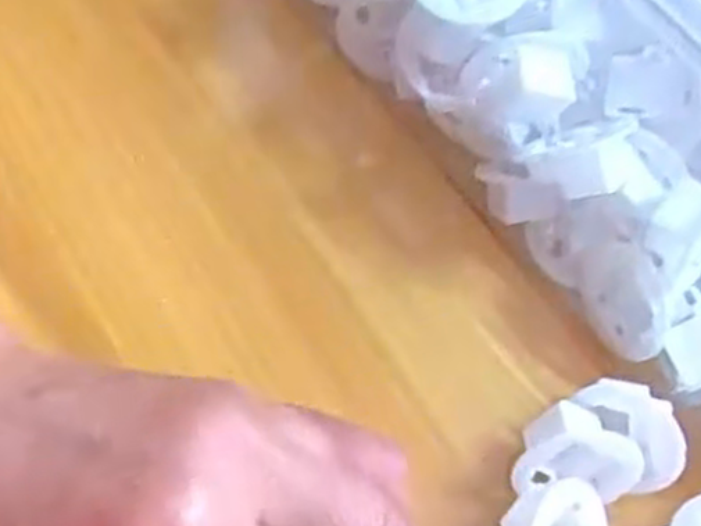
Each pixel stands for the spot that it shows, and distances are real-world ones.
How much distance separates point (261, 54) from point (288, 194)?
0.183 ft

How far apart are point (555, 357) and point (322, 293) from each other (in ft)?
0.23

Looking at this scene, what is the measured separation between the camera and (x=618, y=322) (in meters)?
0.32

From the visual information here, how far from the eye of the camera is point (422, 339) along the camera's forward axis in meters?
0.32

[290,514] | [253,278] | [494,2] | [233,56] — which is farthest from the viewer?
[233,56]

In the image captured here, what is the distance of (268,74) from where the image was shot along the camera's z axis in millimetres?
363

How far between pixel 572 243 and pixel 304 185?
3.25 inches

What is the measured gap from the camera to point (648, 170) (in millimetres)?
305

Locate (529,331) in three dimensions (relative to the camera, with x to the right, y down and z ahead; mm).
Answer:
(52, 20, 326)

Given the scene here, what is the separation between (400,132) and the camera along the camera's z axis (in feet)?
1.16

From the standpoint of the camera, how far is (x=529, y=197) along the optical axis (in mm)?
319

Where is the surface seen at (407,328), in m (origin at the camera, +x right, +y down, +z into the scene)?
(0.017, 0.019, 0.326)

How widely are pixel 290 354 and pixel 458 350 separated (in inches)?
1.93

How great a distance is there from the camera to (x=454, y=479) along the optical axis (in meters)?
0.30

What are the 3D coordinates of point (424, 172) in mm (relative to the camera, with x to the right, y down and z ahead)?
(23, -28, 348)

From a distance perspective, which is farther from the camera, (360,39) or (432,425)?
(360,39)

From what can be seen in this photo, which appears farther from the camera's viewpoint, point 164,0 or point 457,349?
point 164,0

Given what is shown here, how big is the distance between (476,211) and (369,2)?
0.07 meters

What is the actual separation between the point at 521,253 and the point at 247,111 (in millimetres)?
97

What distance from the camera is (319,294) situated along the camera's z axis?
32.9 centimetres

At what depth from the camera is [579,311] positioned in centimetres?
32.6

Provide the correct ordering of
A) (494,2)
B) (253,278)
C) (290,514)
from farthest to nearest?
1. (253,278)
2. (494,2)
3. (290,514)
